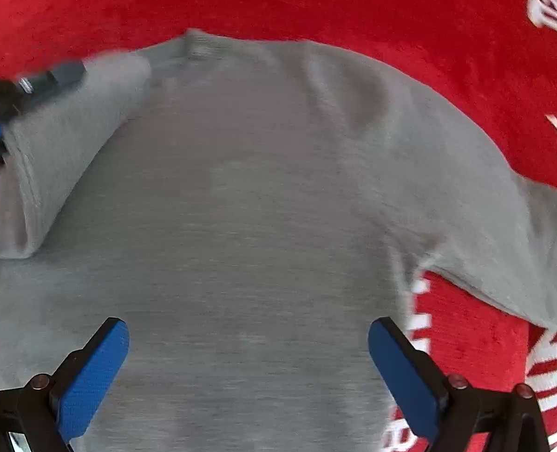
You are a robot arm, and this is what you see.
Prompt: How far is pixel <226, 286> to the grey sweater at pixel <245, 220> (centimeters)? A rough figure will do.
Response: 4

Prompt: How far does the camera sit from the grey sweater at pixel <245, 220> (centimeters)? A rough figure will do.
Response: 17

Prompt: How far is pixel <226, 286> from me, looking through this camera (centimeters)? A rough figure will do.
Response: 16

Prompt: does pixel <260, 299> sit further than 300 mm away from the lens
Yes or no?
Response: No.

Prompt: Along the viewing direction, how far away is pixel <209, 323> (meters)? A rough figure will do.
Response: 0.16

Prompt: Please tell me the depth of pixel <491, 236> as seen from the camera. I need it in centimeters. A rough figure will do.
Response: 15

